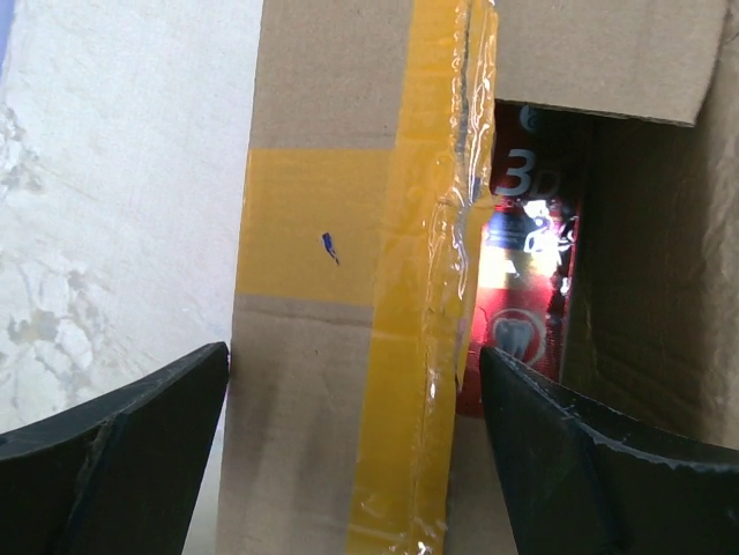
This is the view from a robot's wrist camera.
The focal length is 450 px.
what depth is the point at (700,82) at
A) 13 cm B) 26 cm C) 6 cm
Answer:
A) 13 cm
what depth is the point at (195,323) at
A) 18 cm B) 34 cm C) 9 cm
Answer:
B) 34 cm
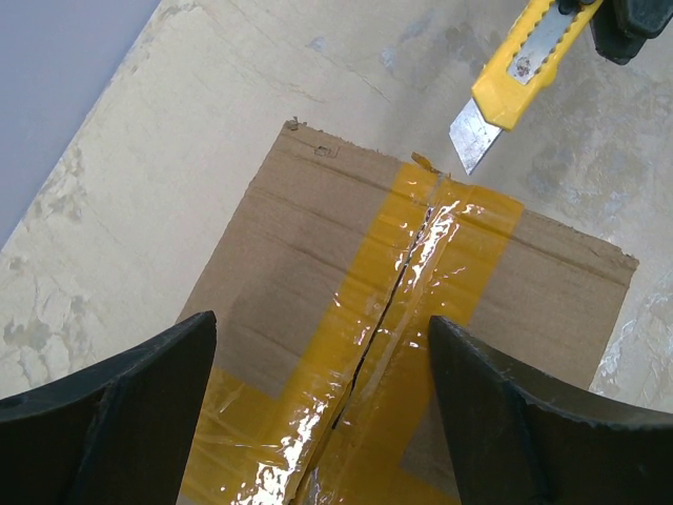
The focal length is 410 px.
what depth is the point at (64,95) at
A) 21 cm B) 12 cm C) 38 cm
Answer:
C) 38 cm
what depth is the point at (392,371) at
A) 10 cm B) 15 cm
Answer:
B) 15 cm
